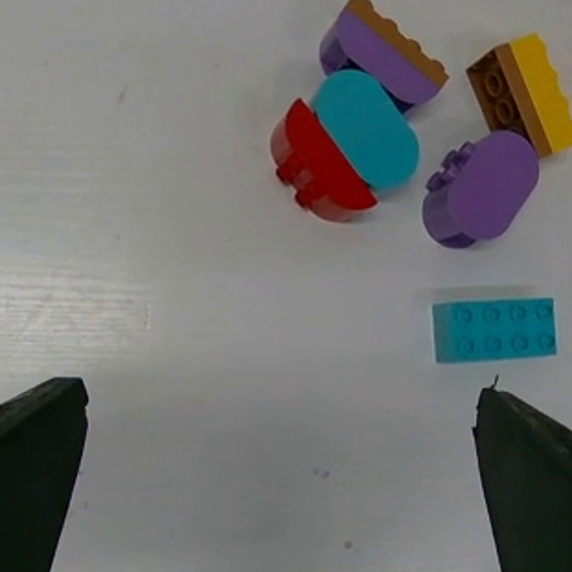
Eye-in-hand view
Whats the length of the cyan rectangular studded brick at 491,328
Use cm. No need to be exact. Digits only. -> 7
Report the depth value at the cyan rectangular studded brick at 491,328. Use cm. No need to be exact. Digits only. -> 38
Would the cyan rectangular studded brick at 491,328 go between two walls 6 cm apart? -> yes
